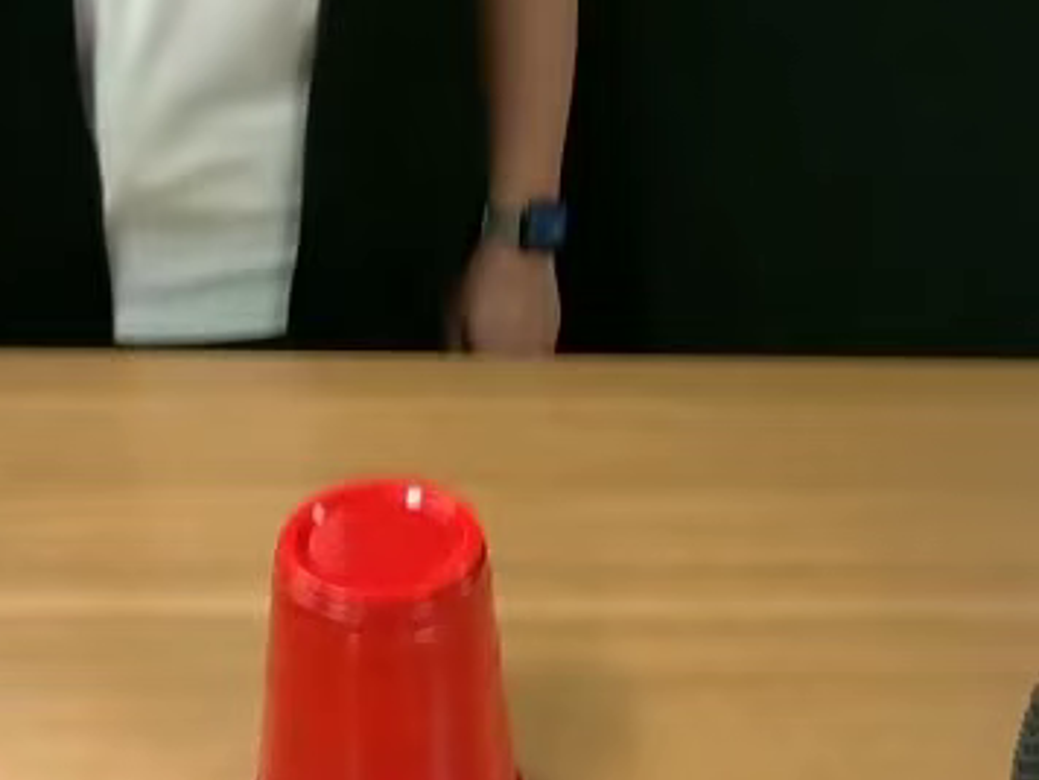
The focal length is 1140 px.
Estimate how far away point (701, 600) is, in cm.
48.5
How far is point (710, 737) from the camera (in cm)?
41.4
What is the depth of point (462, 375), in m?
0.673
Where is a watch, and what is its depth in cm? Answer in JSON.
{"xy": [538, 226], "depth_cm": 74.2}
